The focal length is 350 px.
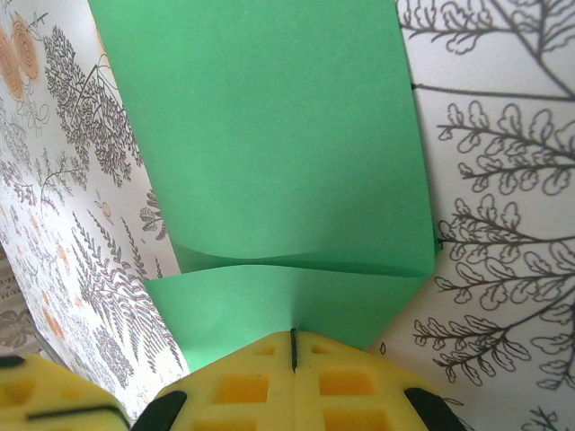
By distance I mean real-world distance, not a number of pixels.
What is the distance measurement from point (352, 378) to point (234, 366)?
0.02 m

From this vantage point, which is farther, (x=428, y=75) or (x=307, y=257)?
(x=307, y=257)

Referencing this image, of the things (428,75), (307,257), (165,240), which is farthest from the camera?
(165,240)

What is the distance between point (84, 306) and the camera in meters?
0.27

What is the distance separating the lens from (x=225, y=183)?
0.09 m

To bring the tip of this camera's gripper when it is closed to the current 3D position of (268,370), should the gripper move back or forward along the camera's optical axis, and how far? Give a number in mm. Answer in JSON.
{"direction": "back", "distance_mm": 23}

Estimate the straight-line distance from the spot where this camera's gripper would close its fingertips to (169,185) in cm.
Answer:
6.5

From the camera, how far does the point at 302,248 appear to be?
0.08 metres

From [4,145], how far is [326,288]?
0.31m

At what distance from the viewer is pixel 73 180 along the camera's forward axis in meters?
0.19

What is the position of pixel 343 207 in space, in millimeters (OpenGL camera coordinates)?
(11, 1, -72)

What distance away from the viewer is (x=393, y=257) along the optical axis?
0.223ft

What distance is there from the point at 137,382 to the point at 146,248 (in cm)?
13.6

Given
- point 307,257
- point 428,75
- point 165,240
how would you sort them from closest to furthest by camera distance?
point 428,75 → point 307,257 → point 165,240

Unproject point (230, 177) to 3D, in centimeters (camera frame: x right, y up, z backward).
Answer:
(-1.5, 1.0, -9.1)

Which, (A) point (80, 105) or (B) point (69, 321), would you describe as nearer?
(A) point (80, 105)

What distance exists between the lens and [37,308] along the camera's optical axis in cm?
46.0

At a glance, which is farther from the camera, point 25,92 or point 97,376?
point 97,376

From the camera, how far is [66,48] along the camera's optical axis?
0.14 m

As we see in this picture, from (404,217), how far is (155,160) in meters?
0.09

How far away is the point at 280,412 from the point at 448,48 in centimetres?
6.2

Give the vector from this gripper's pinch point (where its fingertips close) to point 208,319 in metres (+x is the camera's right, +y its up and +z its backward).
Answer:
(-0.029, 0.000, -0.028)

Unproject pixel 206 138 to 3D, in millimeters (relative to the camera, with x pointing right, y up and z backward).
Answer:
(-22, 20, -93)

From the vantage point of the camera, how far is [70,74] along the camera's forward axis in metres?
0.15

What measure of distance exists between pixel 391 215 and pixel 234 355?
0.04 meters

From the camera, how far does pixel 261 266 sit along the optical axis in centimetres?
9.3

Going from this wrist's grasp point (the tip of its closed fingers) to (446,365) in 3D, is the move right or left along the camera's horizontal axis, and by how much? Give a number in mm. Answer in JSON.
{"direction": "right", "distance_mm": 30}
